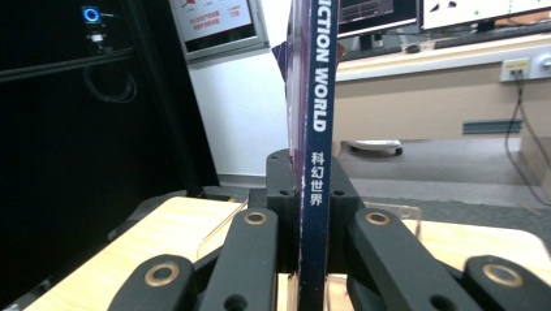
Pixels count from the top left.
farther from camera: the point at (67, 227) than the magazine at pixel (315, 148)? Return JSON.
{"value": true}
what is distance of the point at (522, 113) to the camera
(Unit: centimeters) Return JSON.
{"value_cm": 120.8}
